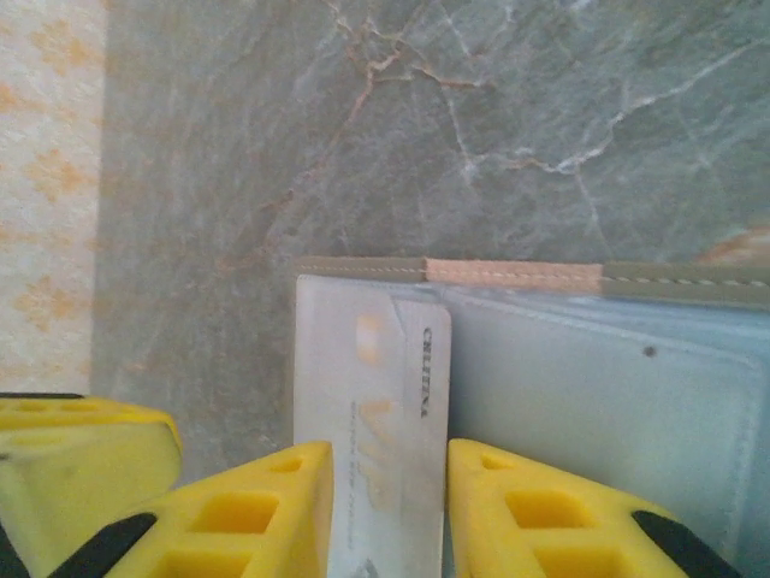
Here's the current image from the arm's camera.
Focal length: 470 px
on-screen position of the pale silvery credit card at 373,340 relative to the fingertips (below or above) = above
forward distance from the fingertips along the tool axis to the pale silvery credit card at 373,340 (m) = 0.029
